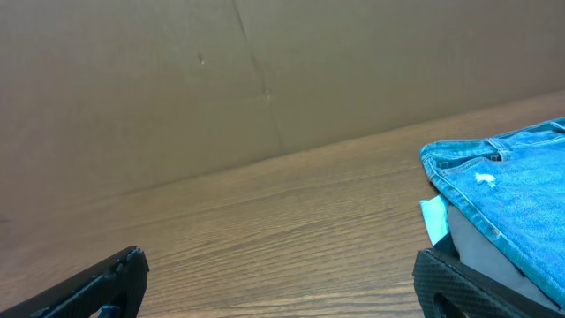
Input: Side offset from my fingertips to the denim at column 497, row 175 in cm? Just the number. Positive means right.
Output: +25.1
Input: How much more forward travel do the fingers need to be level with the denim at column 497, row 175 in cm? Just the number.
Output: 22.2
